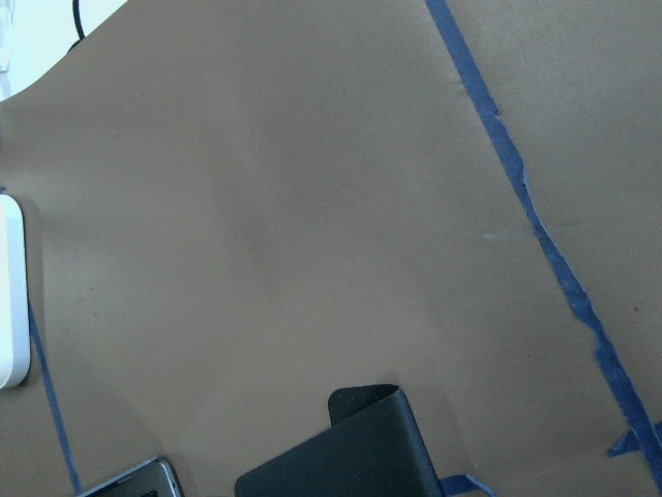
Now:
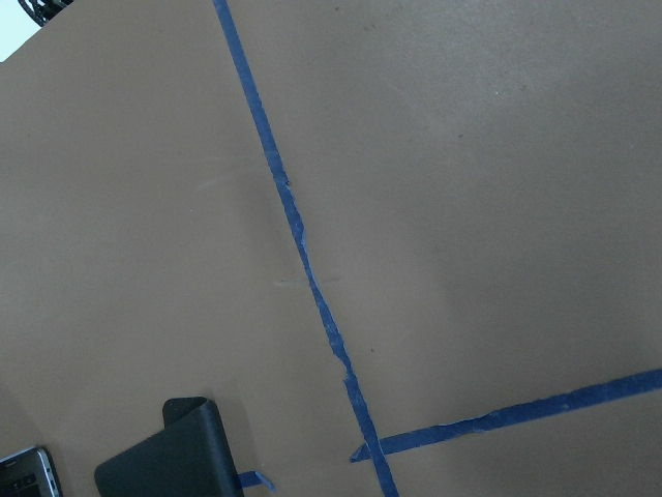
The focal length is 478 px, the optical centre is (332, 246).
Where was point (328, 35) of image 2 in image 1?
out of view
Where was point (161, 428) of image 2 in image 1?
[328, 426]
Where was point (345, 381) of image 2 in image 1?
[596, 351]
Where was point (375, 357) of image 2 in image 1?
[641, 318]
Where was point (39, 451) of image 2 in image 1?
[163, 463]
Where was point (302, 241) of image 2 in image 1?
[522, 180]
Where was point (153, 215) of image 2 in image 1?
[308, 170]
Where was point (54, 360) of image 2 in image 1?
[177, 353]
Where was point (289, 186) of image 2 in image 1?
[499, 116]
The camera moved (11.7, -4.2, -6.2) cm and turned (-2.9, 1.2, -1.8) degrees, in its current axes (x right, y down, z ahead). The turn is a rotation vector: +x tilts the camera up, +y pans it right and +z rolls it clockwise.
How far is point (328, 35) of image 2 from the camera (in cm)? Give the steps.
In image 1: out of view, so can't triangulate
Depth by eye ≈ 31.1 cm
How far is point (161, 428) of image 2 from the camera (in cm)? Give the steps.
In image 1: (328, 426)
Lens distortion: small
Corrected for the turn = (328, 426) rotated by (2.9, -1.2, 1.8) degrees = (313, 399)
Disparity in x = 313 - 161 = 152 px
Pixels from centre = 313 - 332 = -19 px
Depth = (focal length · move right - pixels from centre · move ahead) / disparity = (478 · 11.7 - (-19) · (-6.2)) / 152 = (5592.6 - 117.8) / 152 = 5474.8 / 152 = 36.0 cm
